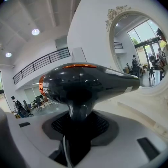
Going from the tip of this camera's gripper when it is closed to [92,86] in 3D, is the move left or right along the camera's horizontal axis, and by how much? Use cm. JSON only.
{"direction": "right", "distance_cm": 2.5}

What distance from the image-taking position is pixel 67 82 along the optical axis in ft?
0.23

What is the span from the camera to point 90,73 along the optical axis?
2.85 inches

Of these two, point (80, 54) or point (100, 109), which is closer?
point (100, 109)

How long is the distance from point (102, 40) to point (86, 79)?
2.225 feet

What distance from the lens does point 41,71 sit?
2.78 metres

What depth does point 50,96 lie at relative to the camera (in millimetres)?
80

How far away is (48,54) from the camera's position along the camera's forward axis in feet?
9.33

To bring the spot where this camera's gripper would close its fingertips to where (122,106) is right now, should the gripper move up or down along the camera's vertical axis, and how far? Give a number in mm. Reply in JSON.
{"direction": "down", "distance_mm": 169}

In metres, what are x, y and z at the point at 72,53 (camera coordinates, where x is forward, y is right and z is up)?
(1.130, -0.279, 0.772)

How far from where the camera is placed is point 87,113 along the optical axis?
0.08 metres

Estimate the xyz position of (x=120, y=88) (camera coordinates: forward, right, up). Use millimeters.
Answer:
(75, 62, -7)

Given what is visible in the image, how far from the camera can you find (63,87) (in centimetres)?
7.1

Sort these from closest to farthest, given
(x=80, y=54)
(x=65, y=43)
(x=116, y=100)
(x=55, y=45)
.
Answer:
(x=116, y=100) < (x=80, y=54) < (x=55, y=45) < (x=65, y=43)

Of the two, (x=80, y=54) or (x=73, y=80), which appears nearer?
(x=73, y=80)

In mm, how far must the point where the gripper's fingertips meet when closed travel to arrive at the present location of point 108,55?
570

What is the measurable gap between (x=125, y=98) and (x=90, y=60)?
2.936ft

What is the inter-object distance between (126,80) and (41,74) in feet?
13.71

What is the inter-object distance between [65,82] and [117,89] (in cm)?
8.3

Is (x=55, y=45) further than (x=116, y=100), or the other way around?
(x=55, y=45)

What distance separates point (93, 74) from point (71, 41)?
2512 mm

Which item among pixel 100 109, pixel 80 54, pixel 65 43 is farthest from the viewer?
pixel 65 43

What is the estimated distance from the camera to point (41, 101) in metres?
2.96

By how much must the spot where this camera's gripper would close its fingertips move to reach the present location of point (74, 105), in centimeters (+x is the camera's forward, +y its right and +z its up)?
(-2.5, -0.3, 1.9)

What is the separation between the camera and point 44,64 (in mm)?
2860

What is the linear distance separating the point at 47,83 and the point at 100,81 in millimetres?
90

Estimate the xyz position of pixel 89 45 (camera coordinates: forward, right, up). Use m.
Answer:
(0.756, 0.103, 0.691)
